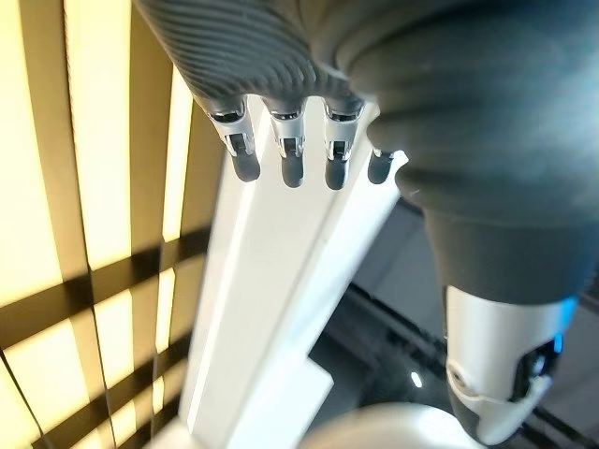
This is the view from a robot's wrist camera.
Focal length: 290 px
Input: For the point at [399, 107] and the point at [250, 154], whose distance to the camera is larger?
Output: the point at [250, 154]
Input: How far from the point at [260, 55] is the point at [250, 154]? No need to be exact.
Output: around 4 in
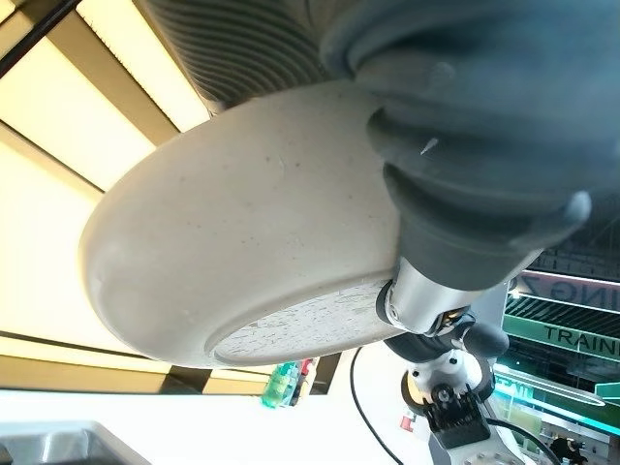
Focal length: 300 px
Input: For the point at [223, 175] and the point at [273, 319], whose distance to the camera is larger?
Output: the point at [273, 319]
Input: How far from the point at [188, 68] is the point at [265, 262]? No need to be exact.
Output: around 2 in
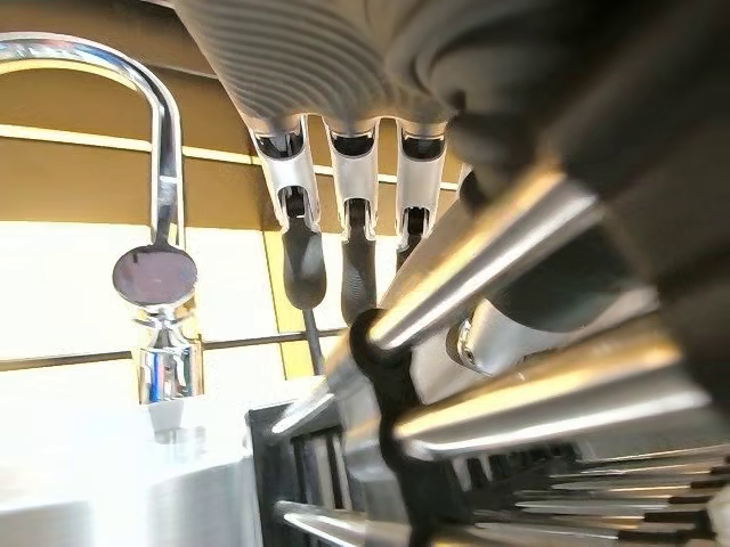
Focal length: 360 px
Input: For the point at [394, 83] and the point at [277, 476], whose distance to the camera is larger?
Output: the point at [277, 476]
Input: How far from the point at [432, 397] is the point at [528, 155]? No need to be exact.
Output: around 3 in
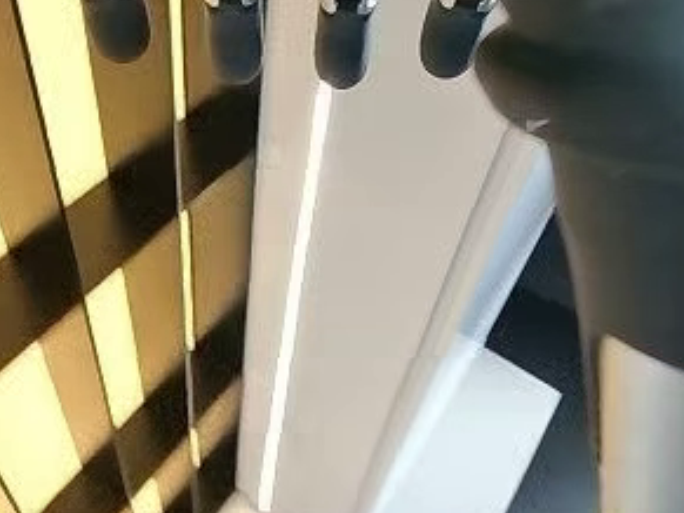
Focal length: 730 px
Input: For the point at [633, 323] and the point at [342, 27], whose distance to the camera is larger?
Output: the point at [342, 27]
